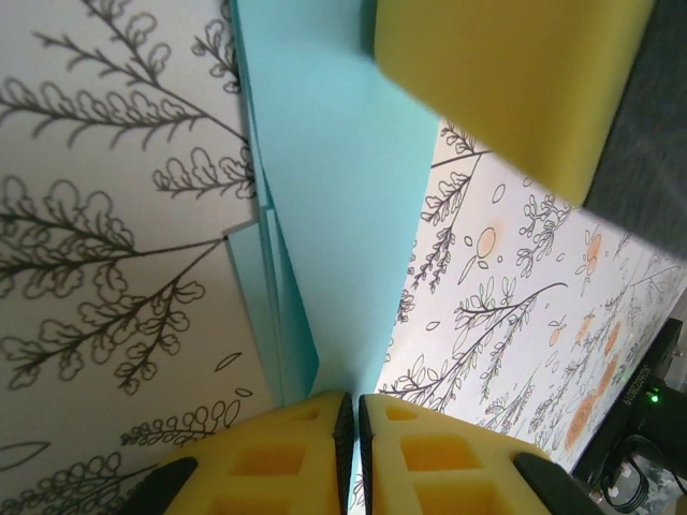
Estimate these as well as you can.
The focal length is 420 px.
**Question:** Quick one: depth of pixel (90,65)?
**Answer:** approx. 4.6 centimetres

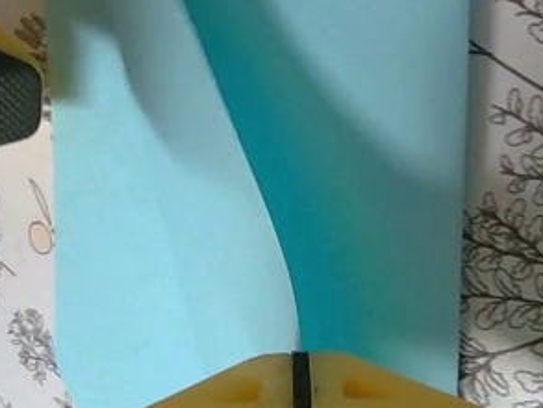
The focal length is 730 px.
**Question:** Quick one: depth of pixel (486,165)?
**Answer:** approx. 10.2 centimetres

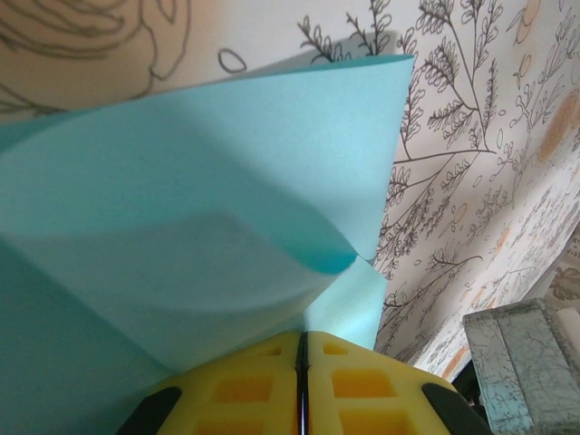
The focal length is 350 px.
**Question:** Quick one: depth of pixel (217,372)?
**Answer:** approx. 6.8 centimetres

